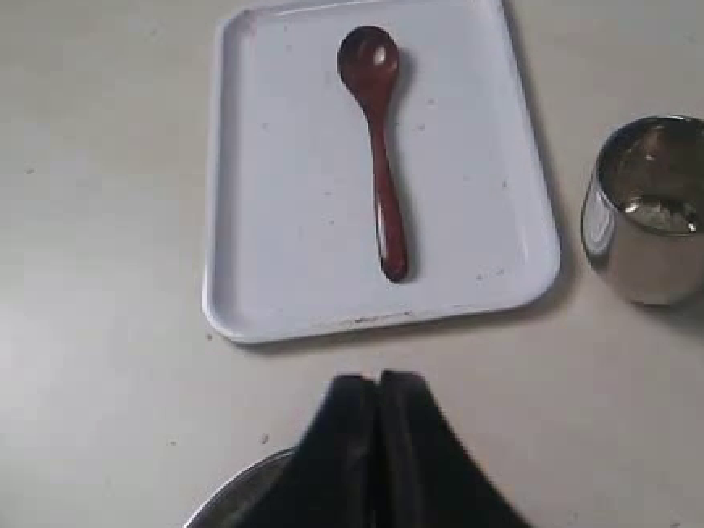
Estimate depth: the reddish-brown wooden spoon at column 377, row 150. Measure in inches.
18.5 in

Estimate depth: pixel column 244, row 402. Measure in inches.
16.5 in

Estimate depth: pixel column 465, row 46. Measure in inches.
20.0 in

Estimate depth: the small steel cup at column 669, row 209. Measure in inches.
15.9 in

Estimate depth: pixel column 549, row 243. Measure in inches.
16.6 in

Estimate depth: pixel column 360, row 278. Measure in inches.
17.4 in

